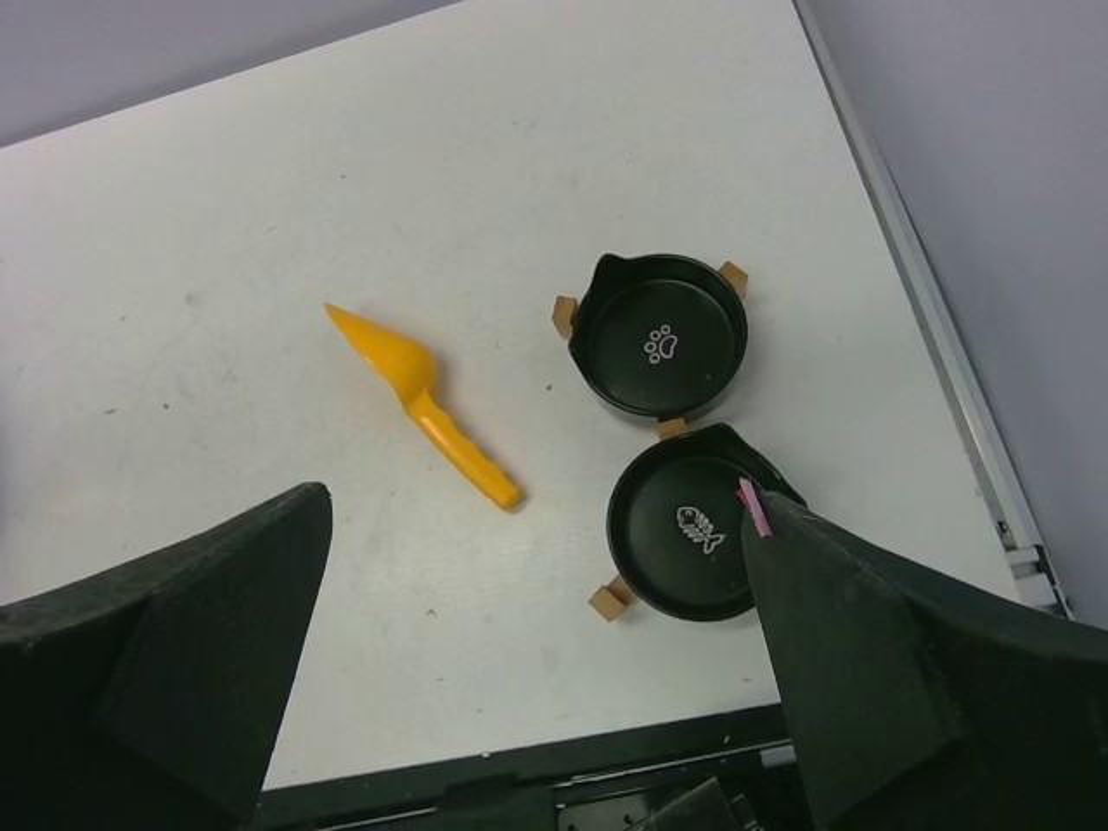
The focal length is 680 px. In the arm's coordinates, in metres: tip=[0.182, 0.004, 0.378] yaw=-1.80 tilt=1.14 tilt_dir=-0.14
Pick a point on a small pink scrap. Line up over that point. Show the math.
Small pink scrap: at (755, 515)
Going straight down, the gripper lands at: (638, 568)
Error right in the image ≈ 0.046 m
Error up in the image ≈ -0.005 m (as if seen from straight overhead; perspective puts the point's pixel above the landing spot)
Image right, in the arm's axes = (cos(yaw), sin(yaw)) = (cos(-1.80), sin(-1.80)) = (-0.227, -0.974)
Image up, in the arm's axes = (-sin(yaw), cos(yaw)) = (0.974, -0.227)
Move = error right · image right + error up · image up = 0.046 · (-0.227, -0.974) + (-0.005) · (0.974, -0.227) = (-0.015, -0.044) m
Target = tip + move = (0.182, 0.004) + (-0.015, -0.044) = (0.167, -0.040) m
Distance to move = √((-0.015)² + (-0.044)²) = 0.046 m
Already lined up (within 0.02 m)? 0.046 ≥ 0.02, so no
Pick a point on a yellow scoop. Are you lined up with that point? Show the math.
Yellow scoop: at (402, 359)
Going straight down, the gripper lands at: (638, 568)
Error right in the image ≈ -0.177 m
Error up in the image ≈ 0.159 m
Image right, in the arm's axes = (cos(yaw), sin(yaw)) = (cos(-1.80), sin(-1.80)) = (-0.227, -0.974)
Image up, in the arm's axes = (-sin(yaw), cos(yaw)) = (0.974, -0.227)
Move = error right · image right + error up · image up = -0.177 · (-0.227, -0.974) + 0.159 · (0.974, -0.227) = (0.195, 0.136) m
Target = tip + move = (0.182, 0.004) + (0.195, 0.136) = (0.377, 0.140) m
Distance to move = √(0.195² + 0.136²) = 0.238 m
Lined up (within 0.02 m)? 0.238 ≥ 0.02, so no
